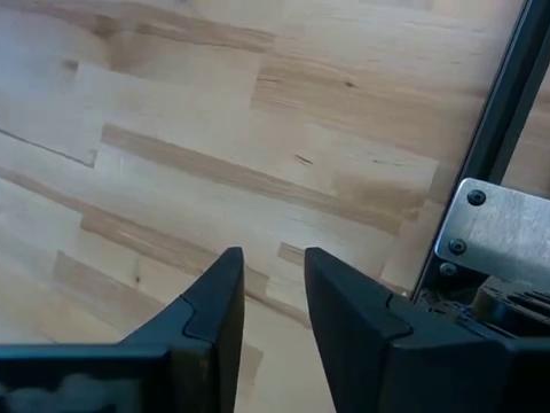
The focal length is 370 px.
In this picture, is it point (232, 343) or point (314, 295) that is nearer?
point (232, 343)

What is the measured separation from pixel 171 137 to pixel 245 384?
0.690 ft

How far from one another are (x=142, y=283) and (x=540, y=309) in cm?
28.4

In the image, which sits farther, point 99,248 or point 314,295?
point 99,248

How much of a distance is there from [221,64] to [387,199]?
0.161 metres

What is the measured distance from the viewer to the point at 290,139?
0.910 feet

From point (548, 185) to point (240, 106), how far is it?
0.208 metres

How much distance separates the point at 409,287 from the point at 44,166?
33.9 cm

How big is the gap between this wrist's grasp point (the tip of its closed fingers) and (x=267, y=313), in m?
0.192

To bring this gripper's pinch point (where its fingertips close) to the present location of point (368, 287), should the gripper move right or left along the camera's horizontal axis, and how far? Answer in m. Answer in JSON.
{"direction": "right", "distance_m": 0.018}

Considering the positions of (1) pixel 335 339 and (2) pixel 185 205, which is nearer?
(1) pixel 335 339

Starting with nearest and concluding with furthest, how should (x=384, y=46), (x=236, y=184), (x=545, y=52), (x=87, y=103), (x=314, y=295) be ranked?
1. (x=314, y=295)
2. (x=545, y=52)
3. (x=384, y=46)
4. (x=236, y=184)
5. (x=87, y=103)

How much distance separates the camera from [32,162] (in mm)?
347

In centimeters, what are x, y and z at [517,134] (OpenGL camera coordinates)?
(13.9, 4.1, -22.3)

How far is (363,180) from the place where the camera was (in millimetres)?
265

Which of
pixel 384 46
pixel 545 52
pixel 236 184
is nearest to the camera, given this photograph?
pixel 545 52

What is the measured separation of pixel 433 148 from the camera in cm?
25.2

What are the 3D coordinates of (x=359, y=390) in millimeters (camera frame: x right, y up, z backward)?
(16, -36, -74)

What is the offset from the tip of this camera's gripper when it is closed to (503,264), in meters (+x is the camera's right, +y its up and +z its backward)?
(0.127, -0.015, -0.111)

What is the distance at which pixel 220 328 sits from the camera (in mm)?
61

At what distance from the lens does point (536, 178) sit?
0.235 metres

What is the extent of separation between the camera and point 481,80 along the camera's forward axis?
0.242m

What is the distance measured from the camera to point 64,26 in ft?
1.078

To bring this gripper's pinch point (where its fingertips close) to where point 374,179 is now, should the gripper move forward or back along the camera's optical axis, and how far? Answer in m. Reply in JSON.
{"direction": "forward", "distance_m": 0.154}

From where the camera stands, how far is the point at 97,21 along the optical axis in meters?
0.318

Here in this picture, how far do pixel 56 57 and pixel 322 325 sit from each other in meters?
0.364

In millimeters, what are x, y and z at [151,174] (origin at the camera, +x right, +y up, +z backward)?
(-105, 27, -311)
